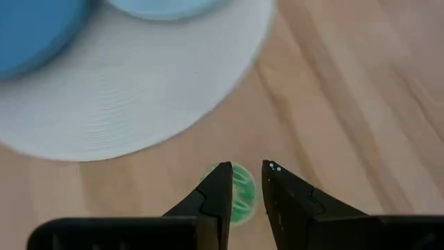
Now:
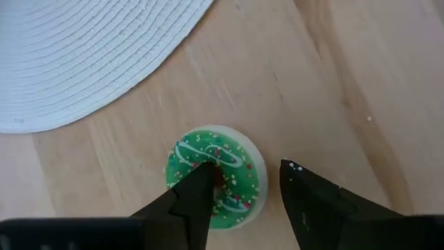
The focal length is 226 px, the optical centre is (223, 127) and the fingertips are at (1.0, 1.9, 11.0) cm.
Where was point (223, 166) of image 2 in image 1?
[235, 181]
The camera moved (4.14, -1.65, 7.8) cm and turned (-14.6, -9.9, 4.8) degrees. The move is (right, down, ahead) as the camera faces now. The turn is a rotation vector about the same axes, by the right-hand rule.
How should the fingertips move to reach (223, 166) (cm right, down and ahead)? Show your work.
In image 1: (235, 181)
Lens distortion: small
Without the rotation = (235, 181) rotated by (14.6, 9.9, -4.8) degrees = (276, 120)
Shift in x = 276 - 223 = 53 px
Pixels from centre = 276 - 223 = 53 px
Depth = (focal length * move right - pixels from centre * move ahead) / shift = (226 * 4.14 - 53 * 7.8) / 53 = (935.64 - 413.4) / 53 = 522.24 / 53 = 9.9 cm
Right of the camera = (x - centre x) * depth / focal length = (223 - 223) * 9.9 / 226 = 0.0 cm
Down from the camera = (y - centre y) * depth / focal length = (166 - 127) * 9.9 / 226 = 1.7 cm
Offset = (right, down, depth) - fingertips = (0.0, 1.7, 9.9) - (1.0, 1.9, 11.0) = (-1.0, -0.2, -1.1) cm
Between the fingers? yes
